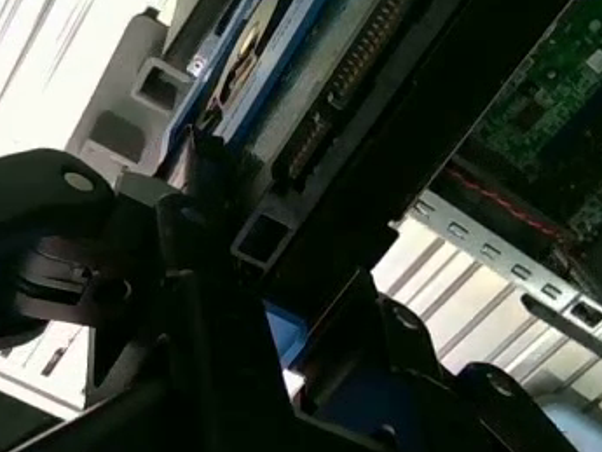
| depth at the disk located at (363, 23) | 0.116 m |
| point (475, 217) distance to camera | 0.355 m |
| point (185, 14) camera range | 0.305 m |
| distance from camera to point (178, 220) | 0.111 m |
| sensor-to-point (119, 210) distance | 0.113 m |
